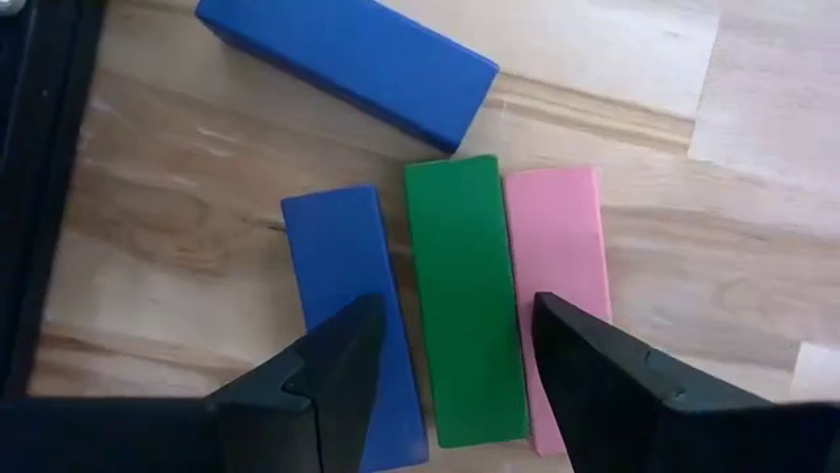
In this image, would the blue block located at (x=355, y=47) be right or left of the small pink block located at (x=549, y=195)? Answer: left
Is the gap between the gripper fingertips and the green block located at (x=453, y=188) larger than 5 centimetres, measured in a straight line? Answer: No
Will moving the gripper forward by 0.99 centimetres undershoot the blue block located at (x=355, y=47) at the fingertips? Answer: Yes
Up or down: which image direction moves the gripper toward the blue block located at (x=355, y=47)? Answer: up
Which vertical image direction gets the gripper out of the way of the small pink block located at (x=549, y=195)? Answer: down
